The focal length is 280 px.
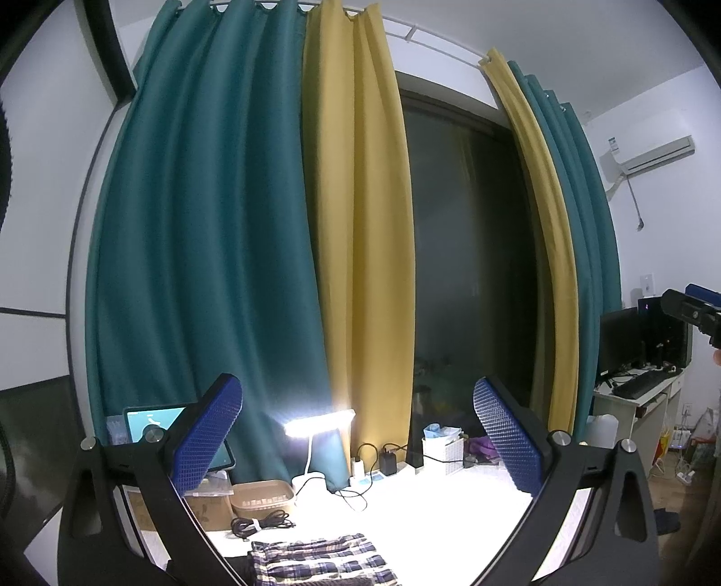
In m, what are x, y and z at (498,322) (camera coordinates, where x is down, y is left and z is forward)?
(0.094, -0.550, 0.997)

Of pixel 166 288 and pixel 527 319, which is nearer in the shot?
pixel 166 288

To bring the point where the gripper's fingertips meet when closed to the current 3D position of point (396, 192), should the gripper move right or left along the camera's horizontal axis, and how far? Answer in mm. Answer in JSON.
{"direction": "right", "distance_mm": 98}

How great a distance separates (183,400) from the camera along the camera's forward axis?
0.58m

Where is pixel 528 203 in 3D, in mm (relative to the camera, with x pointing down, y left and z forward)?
(-412, -736, 994)

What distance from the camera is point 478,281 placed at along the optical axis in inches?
38.61

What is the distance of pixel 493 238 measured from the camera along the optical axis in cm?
102.2

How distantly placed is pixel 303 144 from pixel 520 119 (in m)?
0.96

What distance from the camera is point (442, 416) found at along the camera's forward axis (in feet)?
2.93

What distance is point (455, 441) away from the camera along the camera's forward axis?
0.69 metres

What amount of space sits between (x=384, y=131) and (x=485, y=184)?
59.4cm

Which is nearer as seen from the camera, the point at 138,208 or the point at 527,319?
the point at 138,208

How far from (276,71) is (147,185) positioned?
467 mm

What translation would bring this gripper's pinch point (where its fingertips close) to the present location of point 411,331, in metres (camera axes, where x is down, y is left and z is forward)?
(0.049, -0.138, 0.582)

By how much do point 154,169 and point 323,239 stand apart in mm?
516

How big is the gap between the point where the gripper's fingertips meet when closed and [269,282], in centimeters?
52.8

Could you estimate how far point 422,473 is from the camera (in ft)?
2.32

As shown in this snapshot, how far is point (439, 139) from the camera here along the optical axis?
97.8 centimetres

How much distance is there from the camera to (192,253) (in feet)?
1.83

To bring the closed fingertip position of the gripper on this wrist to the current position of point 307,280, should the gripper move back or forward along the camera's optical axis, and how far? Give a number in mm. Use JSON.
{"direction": "forward", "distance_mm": 461}

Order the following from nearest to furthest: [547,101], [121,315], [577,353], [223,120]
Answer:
[121,315] → [223,120] → [577,353] → [547,101]

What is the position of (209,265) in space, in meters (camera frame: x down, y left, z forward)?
(-0.075, 0.338, 0.563)

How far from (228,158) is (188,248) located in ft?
0.83

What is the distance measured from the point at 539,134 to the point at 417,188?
62.4 cm

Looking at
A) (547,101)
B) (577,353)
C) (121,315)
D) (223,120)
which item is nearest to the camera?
(121,315)

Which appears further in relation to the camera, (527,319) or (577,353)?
(527,319)

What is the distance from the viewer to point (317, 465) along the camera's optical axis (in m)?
0.64
